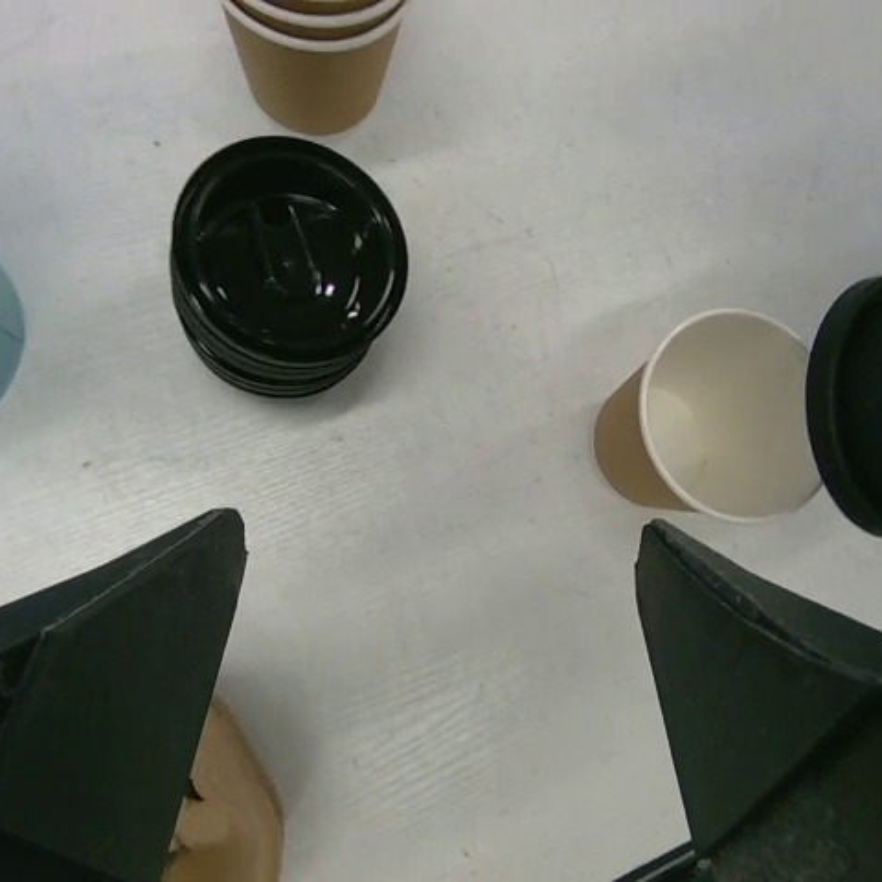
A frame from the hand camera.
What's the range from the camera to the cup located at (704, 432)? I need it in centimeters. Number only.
38.3
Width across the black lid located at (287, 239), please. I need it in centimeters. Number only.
8.6
